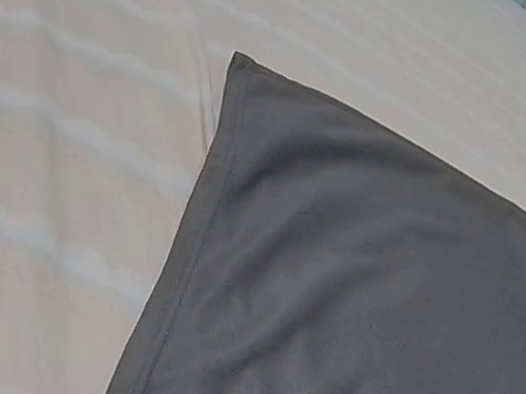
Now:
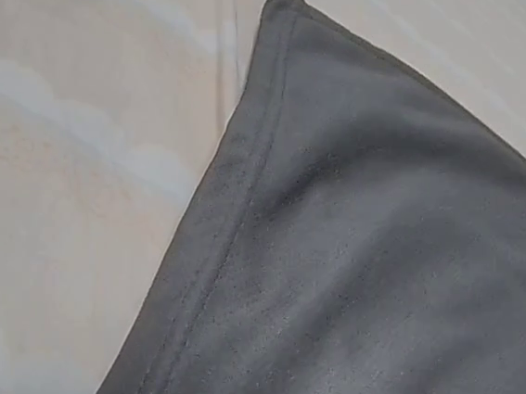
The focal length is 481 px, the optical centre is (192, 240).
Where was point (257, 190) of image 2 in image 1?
[229, 184]
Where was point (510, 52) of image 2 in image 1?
[432, 70]
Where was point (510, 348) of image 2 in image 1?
[403, 272]
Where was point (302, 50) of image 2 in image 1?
[255, 96]
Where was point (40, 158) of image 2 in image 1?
[107, 174]
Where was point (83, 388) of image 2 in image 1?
[145, 286]
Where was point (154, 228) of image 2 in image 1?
[173, 208]
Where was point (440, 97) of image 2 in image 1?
[356, 116]
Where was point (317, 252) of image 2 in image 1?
[266, 216]
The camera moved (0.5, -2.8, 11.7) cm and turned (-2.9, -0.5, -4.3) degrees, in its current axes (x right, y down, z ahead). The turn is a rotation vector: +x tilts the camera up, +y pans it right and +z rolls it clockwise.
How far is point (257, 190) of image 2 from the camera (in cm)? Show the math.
In image 1: (229, 184)
Lens distortion: small
With the camera's turn undone = (229, 184) rotated by (2.9, 0.5, 4.3) degrees = (239, 162)
Parallax in y = 162 - 190 = -28 px
Pixels from centre = 162 - 240 = -78 px
Depth = (focal length · move down - pixels from centre · move ahead) / parallax = (481 · (-2.8) - (-78) · 11.7) / (-28) = (-1346.8 - (-912.6)) / (-28) = -434.2 / (-28) = 15.5 cm
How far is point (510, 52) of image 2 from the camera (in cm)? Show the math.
In image 1: (432, 70)
Lens distortion: too large to triangulate
Estimated depth ≈ 37.2 cm
